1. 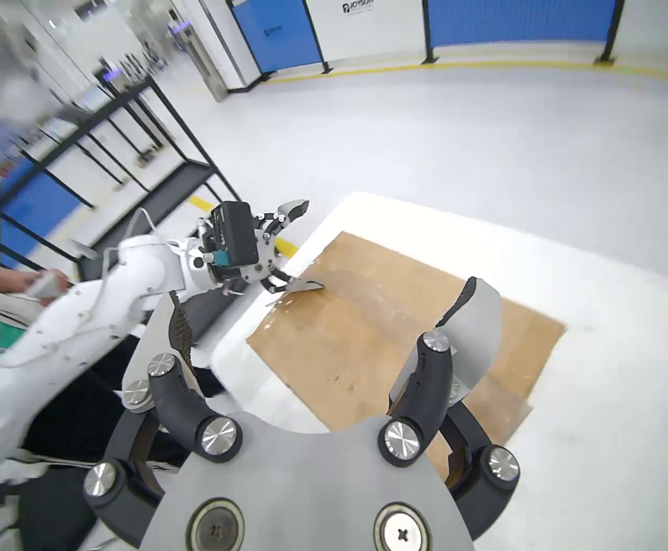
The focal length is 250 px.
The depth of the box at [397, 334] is 1.0 ft.
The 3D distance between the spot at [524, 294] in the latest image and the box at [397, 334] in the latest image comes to 1.0 ft.
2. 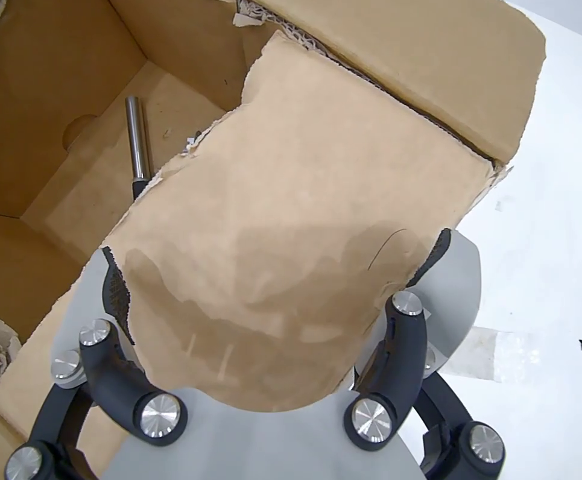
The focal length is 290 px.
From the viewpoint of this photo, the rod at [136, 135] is 0.9 ft away.
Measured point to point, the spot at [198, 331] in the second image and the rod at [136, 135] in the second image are 0.8 ft apart.
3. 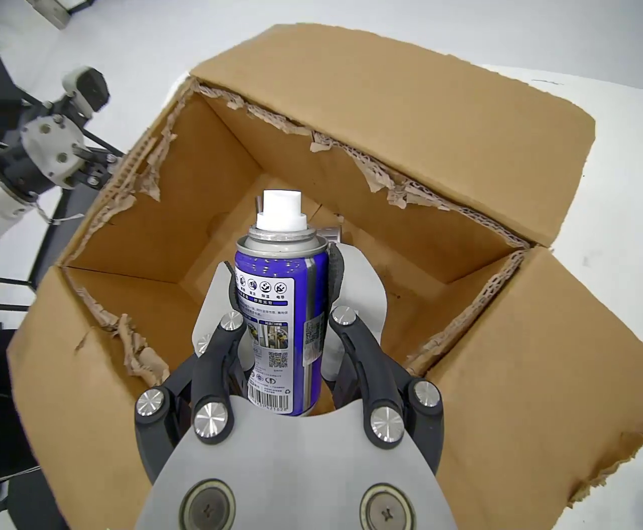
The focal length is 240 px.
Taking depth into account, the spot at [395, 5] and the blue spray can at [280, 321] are 5.9 ft apart.
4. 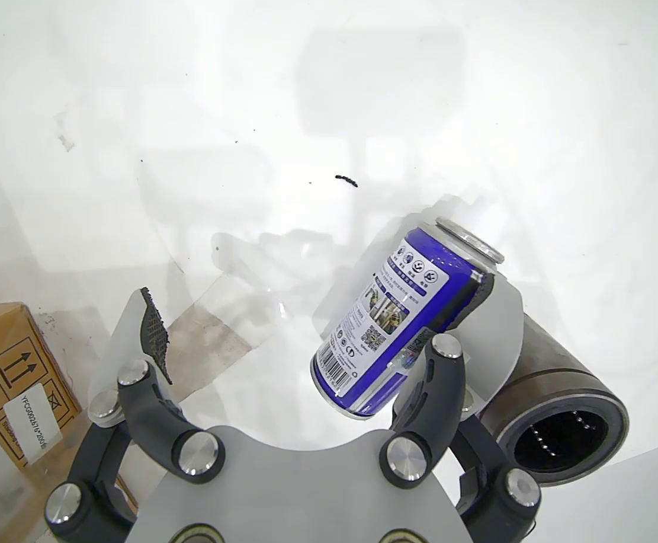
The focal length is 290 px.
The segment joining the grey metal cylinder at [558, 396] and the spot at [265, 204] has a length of 0.5 ft.
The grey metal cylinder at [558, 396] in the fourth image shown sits 0.3 ft from the camera.
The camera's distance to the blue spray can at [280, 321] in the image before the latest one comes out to 0.3 ft.
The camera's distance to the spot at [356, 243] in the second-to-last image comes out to 1.0 ft.
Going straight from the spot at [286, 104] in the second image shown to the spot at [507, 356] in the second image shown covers 1.0 ft.
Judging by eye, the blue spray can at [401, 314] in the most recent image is 0.4 ft from the camera.
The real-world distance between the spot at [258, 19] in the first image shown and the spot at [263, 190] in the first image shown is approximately 9.5 ft.
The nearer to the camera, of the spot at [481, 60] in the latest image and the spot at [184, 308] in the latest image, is the spot at [481, 60] in the latest image.
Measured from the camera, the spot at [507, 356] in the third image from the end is 0.9 ft away.
